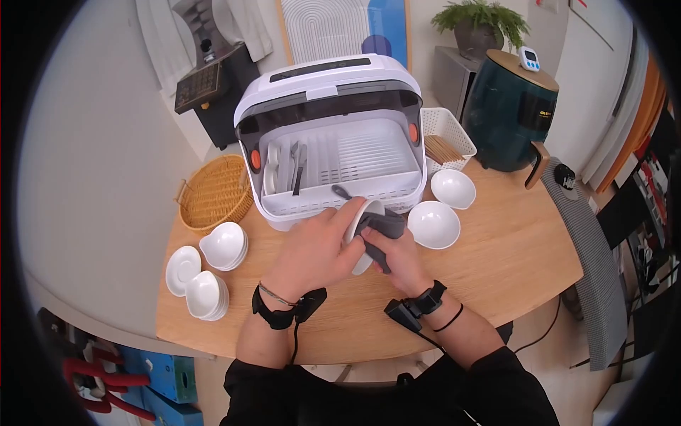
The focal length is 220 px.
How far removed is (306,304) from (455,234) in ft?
1.085

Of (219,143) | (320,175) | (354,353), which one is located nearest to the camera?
(354,353)

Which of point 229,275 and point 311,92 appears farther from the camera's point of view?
point 229,275

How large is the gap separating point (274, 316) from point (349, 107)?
0.642m

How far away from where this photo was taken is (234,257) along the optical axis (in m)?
0.407

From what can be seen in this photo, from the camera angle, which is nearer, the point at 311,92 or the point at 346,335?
the point at 311,92

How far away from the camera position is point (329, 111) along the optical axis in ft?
2.174

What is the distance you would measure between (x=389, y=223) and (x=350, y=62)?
289 millimetres

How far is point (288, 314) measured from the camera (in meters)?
0.241

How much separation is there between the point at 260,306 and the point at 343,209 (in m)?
0.159

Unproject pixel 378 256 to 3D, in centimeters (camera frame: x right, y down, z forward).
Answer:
(4.1, 7.9, 34.1)

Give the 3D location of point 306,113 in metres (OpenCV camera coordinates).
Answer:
(-0.146, -0.295, 0.639)

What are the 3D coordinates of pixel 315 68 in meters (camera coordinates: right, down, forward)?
(-0.066, -0.242, 0.325)

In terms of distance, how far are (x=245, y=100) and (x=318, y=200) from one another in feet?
0.873

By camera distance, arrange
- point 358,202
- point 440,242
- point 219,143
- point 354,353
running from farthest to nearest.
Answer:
point 219,143 > point 440,242 > point 354,353 > point 358,202

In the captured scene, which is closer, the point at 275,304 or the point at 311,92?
the point at 275,304

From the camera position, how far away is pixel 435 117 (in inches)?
22.96

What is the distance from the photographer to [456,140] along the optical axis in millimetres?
553

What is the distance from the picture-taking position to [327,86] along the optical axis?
0.308m

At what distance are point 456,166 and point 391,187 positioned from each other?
0.618 ft

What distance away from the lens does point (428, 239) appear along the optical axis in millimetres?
442

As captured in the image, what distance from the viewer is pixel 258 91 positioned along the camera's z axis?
0.321 m

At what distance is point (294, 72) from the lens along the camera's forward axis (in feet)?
1.062
